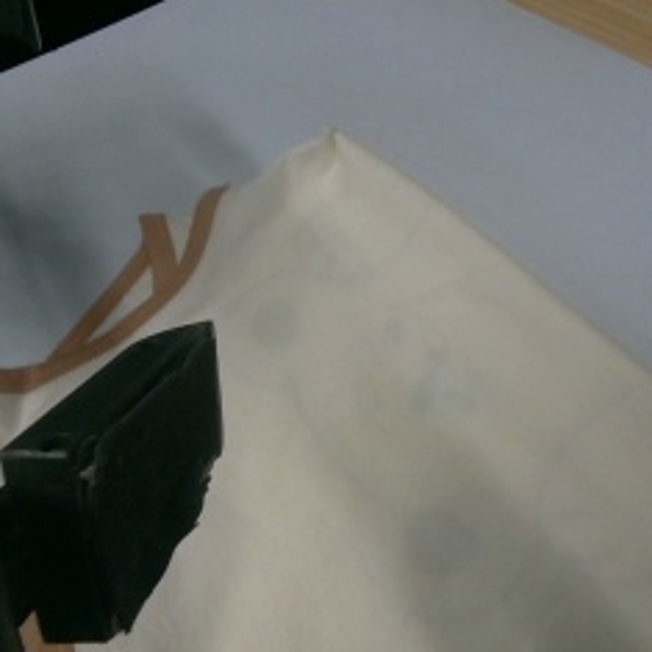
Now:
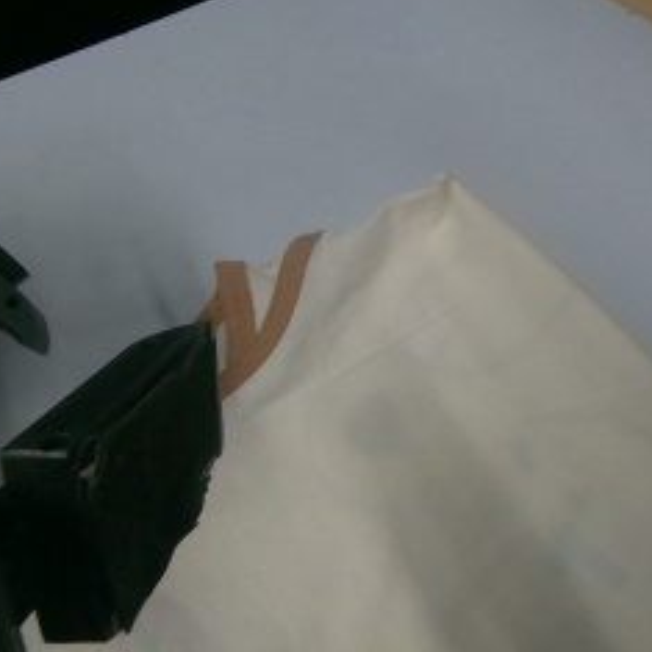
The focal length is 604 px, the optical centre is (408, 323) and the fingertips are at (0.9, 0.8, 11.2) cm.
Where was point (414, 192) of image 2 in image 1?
[305, 145]
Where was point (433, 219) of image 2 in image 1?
[323, 165]
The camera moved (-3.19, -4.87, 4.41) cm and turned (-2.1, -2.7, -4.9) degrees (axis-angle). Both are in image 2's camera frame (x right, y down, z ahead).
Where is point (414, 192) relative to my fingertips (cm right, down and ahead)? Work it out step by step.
Match in image 1: (305, 145)
Lens distortion: small
Without the rotation = (305, 145) rotated by (2.1, 2.7, 4.9) degrees = (350, 115)
Disparity in y = 115 - 192 = -77 px
Pixels from centre = 115 - 323 = -208 px
Depth = (focal length * move down - pixels from centre * move ahead) / disparity = (604 * (-4.87) - (-208) * 4.41) / (-77) = (-2941.48 - (-917.28)) / (-77) = -2024.2 / (-77) = 26.3 cm
Right of the camera = (x - centre x) * depth / focal length = (414 - 408) * 26.3 / 604 = 0.3 cm
Down from the camera = (y - centre y) * depth / focal length = (192 - 323) * 26.3 / 604 = -5.7 cm
From the fingertips = (right, down, depth) - fingertips = (0.3, -5.7, 26.3) - (0.9, 0.8, 11.2) = (-0.6, -6.5, 15.1) cm
Would the fingertips close on that exact spot? no
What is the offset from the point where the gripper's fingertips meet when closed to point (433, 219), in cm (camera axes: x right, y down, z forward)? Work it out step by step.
Match in image 1: (323, 165)
Lens distortion: small
Without the rotation = (323, 165) rotated by (2.1, 2.7, 4.9) degrees = (366, 136)
Disparity in y = 136 - 219 = -83 px
Pixels from centre = 136 - 323 = -187 px
Depth = (focal length * move down - pixels from centre * move ahead) / disparity = (604 * (-4.87) - (-187) * 4.41) / (-83) = (-2941.48 - (-824.67)) / (-83) = -2116.81 / (-83) = 25.5 cm
Right of the camera = (x - centre x) * depth / focal length = (433 - 408) * 25.5 / 604 = 1.1 cm
Down from the camera = (y - centre y) * depth / focal length = (219 - 323) * 25.5 / 604 = -4.4 cm
From the fingertips = (right, down, depth) - fingertips = (1.1, -4.4, 25.5) - (0.9, 0.8, 11.2) = (0.2, -5.2, 14.3) cm
Would the fingertips close on that exact spot? no
